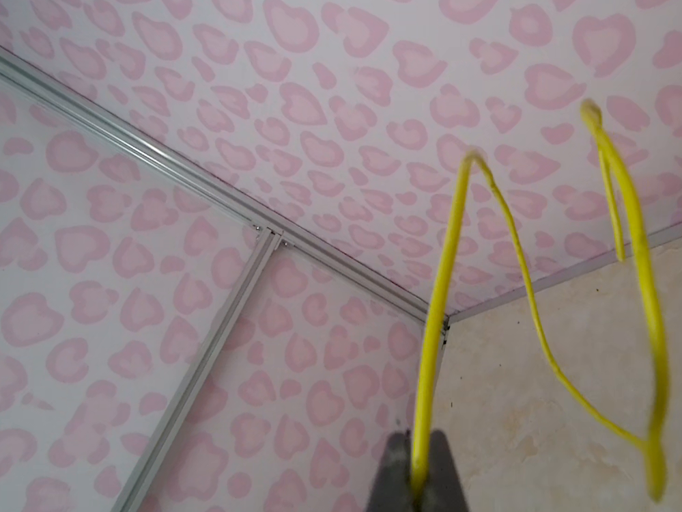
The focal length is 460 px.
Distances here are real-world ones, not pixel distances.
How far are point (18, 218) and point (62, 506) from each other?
0.393 metres

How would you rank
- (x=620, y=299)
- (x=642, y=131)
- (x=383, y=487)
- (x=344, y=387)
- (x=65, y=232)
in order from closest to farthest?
(x=383, y=487)
(x=642, y=131)
(x=620, y=299)
(x=65, y=232)
(x=344, y=387)

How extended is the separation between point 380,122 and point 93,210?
20.21 inches

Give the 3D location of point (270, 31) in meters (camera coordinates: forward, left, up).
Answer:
(0.567, 0.085, 0.264)

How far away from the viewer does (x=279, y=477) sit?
0.822m

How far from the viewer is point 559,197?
22.65 inches

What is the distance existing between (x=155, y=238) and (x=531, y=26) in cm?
68.7

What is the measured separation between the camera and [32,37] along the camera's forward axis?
0.765 metres

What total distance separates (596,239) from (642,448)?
0.277 metres

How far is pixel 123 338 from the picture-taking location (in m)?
0.798

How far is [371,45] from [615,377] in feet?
1.509

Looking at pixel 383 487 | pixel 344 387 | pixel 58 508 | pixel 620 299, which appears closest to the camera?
pixel 383 487

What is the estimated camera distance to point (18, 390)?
74.0 centimetres

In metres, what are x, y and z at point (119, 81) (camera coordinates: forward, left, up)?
(0.770, 0.344, 0.266)

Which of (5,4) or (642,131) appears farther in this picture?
(5,4)

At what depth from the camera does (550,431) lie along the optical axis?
1.852 ft

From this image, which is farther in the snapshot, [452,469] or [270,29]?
[270,29]

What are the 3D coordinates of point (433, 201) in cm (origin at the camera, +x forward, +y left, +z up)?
(69.5, -14.7, 8.1)

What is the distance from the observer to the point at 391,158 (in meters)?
0.655

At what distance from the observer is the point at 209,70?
670 millimetres

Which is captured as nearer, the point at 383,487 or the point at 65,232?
the point at 383,487

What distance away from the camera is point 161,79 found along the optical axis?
28.60 inches

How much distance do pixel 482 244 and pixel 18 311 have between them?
69.7 centimetres
